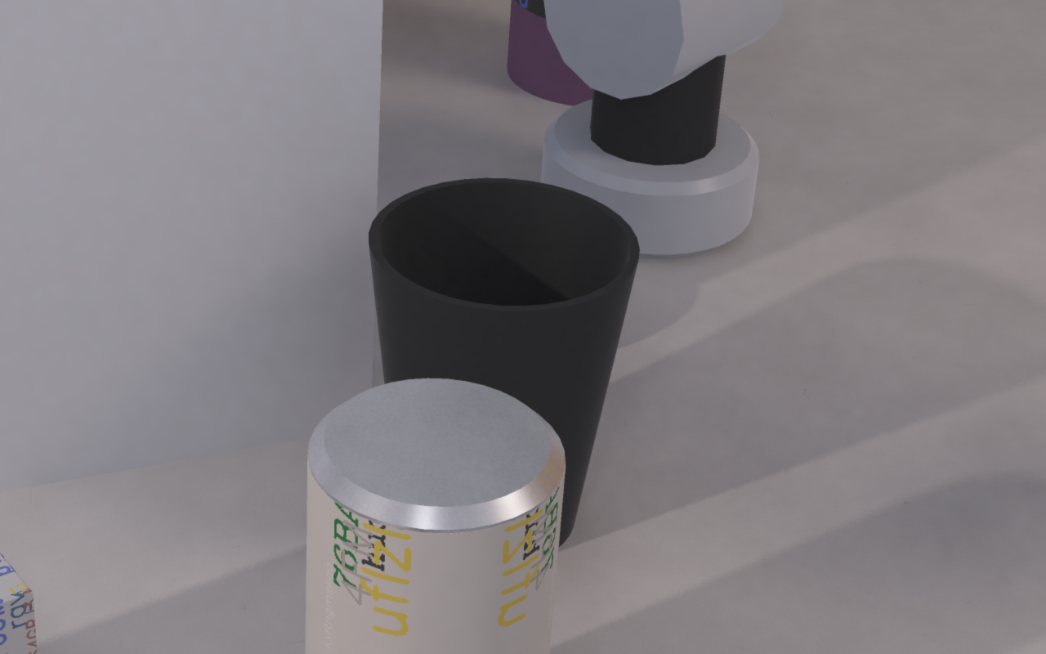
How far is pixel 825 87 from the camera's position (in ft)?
3.441

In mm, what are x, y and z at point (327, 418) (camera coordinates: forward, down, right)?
(567, 24, -51)

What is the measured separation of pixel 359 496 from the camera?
538 millimetres

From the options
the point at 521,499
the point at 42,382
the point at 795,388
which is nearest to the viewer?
the point at 521,499

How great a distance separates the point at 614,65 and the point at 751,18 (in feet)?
0.196

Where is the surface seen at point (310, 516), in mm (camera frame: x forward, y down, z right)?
(558, 48, -54)

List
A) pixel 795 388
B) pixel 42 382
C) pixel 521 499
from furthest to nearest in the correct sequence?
pixel 795 388
pixel 42 382
pixel 521 499

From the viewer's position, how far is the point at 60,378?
28.29 inches

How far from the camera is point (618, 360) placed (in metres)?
0.827

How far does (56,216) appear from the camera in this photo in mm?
688

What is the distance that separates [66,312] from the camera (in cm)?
70.7

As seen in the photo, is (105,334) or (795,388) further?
(795,388)

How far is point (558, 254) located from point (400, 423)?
172mm

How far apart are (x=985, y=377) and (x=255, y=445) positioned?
0.916 ft

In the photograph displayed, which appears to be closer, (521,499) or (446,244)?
(521,499)

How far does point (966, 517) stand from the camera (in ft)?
2.470

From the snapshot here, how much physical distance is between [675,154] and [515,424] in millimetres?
343

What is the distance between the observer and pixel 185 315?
72.5 cm

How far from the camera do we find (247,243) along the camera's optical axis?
720 mm

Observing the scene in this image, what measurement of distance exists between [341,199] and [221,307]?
0.178ft

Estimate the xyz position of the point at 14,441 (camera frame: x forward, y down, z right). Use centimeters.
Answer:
(72.4, 3.8, -16.9)

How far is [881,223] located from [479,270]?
0.871 ft
